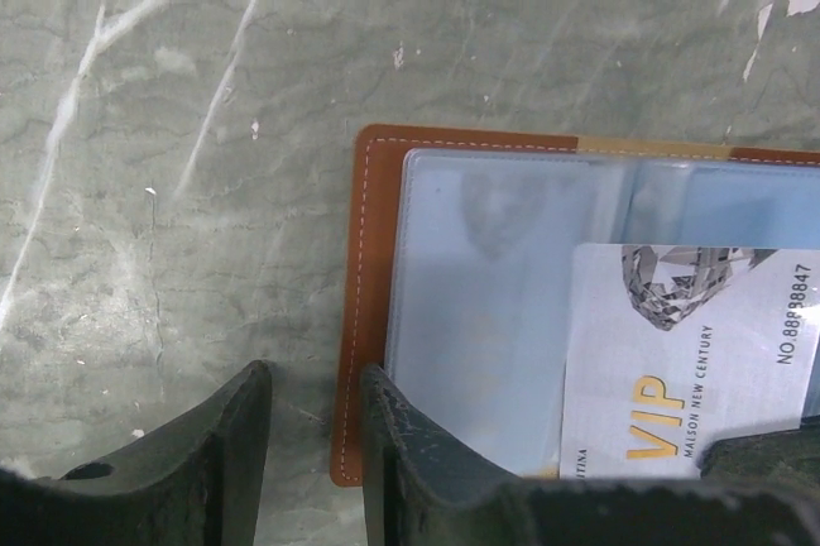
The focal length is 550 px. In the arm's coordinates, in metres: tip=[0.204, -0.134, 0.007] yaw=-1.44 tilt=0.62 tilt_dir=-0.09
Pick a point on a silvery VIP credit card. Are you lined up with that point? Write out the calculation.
Silvery VIP credit card: pixel (696, 316)
Going straight down, the gripper lands at: (311, 364)
Offset right in the image ≈ 0.094 m
Offset up in the image ≈ 0.020 m
Image right, in the arm's axes = (cos(yaw), sin(yaw)) = (cos(-1.44), sin(-1.44)) = (0.130, -0.991)
Image up, in the arm's axes = (-sin(yaw), cos(yaw)) = (0.991, 0.130)
Move = offset right × image right + offset up × image up = 0.094 × (0.130, -0.991) + 0.020 × (0.991, 0.130) = (0.032, -0.091) m
New position = tip + move = (0.204, -0.134) + (0.032, -0.091) = (0.236, -0.225) m
Length of the move = √(0.032² + (-0.091)²) = 0.096 m
Lined up (within 0.02 m)? 0.096 ≥ 0.02, so no
